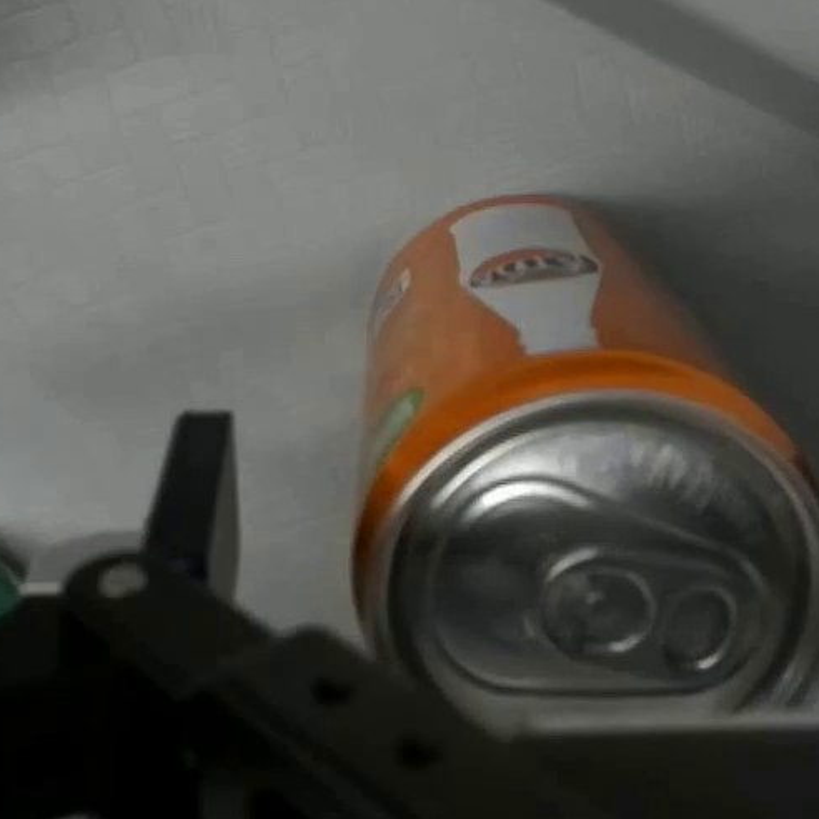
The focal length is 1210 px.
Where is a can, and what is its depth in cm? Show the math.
Pixel: (593, 545)
Opposite edges: (365, 469), (795, 448)
Size in pixels = √((795 − 365)² + (469 − 448)²) = 431 px
True size ≈ 4.8 cm
Distance from the camera = focal length × true size ÷ size in pixels = 1210 × 4.8 ÷ 431 = 13.5 cm
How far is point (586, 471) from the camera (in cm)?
13.3
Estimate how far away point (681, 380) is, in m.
0.13
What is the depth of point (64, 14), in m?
0.22
